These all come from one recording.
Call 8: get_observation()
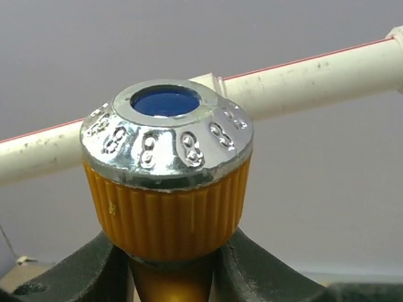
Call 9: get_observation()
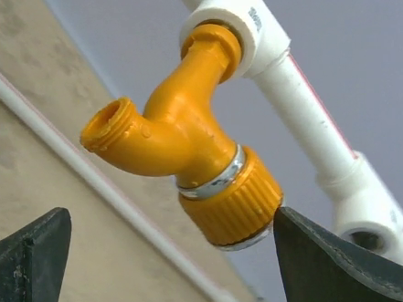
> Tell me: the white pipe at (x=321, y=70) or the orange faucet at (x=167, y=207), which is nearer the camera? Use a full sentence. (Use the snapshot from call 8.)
For the white pipe at (x=321, y=70) versus the orange faucet at (x=167, y=207), closer to the camera is the orange faucet.
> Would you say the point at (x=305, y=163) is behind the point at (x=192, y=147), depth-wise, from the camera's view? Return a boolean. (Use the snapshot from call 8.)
True
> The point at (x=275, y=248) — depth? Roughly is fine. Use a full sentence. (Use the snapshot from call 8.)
From the lens, the point at (x=275, y=248) is about 64 centimetres away.
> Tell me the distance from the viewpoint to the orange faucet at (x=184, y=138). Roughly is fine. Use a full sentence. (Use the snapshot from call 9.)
Looking through the camera, the orange faucet at (x=184, y=138) is about 14 centimetres away.
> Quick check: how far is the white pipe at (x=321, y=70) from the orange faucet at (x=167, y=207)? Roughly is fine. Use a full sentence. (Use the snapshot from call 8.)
As the crow flies, the white pipe at (x=321, y=70) to the orange faucet at (x=167, y=207) is 13 centimetres.
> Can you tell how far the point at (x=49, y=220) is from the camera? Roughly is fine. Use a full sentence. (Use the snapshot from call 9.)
The point at (x=49, y=220) has a depth from the camera of 12 centimetres.
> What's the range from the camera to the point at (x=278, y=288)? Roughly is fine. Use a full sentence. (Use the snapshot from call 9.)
The camera sees the point at (x=278, y=288) at a depth of 83 centimetres.
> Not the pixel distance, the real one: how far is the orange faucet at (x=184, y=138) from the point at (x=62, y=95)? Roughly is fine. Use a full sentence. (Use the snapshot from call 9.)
distance from the orange faucet at (x=184, y=138) to the point at (x=62, y=95) is roughly 54 centimetres
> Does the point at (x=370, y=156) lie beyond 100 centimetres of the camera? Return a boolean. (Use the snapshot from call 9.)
False
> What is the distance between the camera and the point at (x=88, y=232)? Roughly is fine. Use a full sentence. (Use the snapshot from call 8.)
The distance between the lens and the point at (x=88, y=232) is 78 centimetres.
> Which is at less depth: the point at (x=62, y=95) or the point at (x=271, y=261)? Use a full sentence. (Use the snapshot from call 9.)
Measured from the camera, the closer of the point at (x=62, y=95) and the point at (x=271, y=261) is the point at (x=62, y=95).
